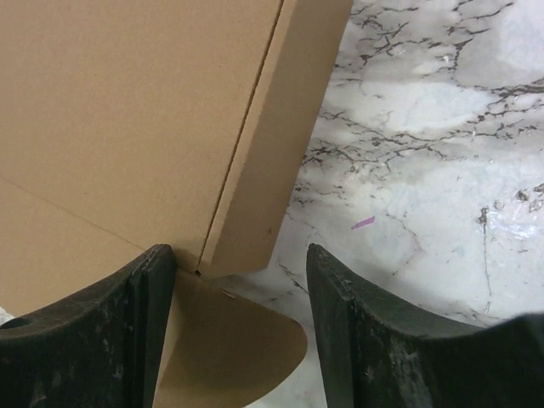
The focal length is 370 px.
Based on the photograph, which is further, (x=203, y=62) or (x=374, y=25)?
(x=374, y=25)

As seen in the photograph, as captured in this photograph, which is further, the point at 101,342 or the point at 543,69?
the point at 543,69

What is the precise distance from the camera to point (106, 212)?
16.2 cm

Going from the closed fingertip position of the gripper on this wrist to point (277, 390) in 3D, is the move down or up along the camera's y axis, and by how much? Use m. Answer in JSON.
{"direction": "down", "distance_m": 0.077}

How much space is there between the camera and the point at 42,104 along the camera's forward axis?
0.187 metres

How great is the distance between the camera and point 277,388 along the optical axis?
191 millimetres

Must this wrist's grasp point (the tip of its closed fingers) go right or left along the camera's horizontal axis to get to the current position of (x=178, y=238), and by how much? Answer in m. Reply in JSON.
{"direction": "left", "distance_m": 0.025}

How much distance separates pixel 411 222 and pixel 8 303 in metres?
0.206

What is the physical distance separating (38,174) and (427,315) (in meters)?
0.189

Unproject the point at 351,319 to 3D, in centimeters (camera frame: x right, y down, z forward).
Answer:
(1.7, 2.5, 8.1)

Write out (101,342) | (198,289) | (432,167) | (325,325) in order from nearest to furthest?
(101,342) → (325,325) → (198,289) → (432,167)

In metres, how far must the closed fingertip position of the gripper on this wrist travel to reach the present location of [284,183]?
0.050

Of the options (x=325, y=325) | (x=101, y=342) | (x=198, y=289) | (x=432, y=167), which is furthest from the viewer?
(x=432, y=167)

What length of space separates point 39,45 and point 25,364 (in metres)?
0.201

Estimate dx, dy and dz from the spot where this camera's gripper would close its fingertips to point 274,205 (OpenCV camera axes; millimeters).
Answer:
(15, -19, 33)

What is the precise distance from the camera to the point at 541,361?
1.29 inches

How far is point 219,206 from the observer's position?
0.468 feet

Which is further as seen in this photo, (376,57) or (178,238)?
(376,57)

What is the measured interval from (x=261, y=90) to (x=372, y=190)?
0.248ft

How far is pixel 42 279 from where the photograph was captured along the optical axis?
0.174 m

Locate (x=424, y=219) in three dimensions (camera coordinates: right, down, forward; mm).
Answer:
(69, 7, 170)

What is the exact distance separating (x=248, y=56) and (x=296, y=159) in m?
0.060

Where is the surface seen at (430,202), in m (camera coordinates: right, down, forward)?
(0.071, -0.001, 0.170)

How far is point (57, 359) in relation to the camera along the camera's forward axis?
0.058 metres

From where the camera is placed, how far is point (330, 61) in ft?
0.613

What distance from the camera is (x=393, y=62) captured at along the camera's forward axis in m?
0.182

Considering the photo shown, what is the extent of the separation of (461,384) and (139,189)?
5.51 inches
